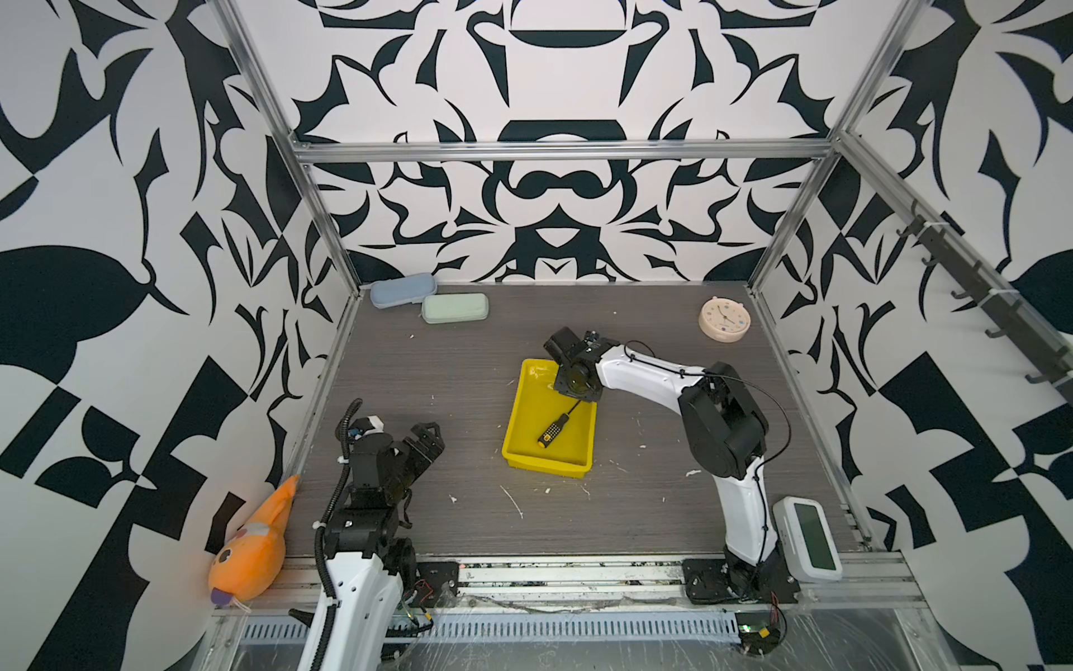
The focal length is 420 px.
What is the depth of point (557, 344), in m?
0.800
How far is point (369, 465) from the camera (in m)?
0.603
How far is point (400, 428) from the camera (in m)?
0.758
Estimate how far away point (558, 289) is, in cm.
124.3
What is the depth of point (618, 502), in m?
0.856
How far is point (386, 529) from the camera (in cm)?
57.8
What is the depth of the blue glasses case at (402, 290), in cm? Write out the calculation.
Endpoints: (369, 297), (436, 283)
Real span ≈ 18.4 cm
Span in the image = √((436 - 369)² + (297 - 283)²) = 68 px
Distance = focal length × real span / span in the image = 420 × 18.4 / 68 = 113.6 cm
